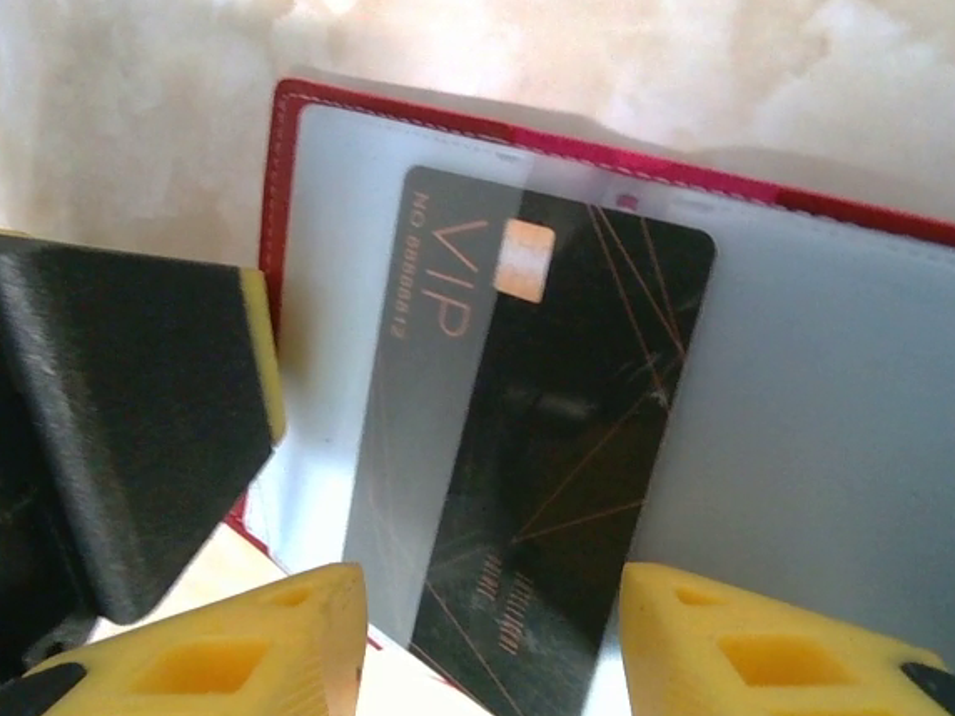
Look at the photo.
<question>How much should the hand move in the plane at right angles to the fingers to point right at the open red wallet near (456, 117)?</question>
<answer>left: 0.6 cm, up: 5.8 cm</answer>
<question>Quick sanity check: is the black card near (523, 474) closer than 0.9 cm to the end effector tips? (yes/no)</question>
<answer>no</answer>
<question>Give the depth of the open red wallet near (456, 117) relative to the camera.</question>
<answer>approximately 11.7 cm</answer>
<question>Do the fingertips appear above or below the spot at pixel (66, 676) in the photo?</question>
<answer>above</answer>
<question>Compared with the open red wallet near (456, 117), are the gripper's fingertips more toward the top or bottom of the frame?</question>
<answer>bottom</answer>
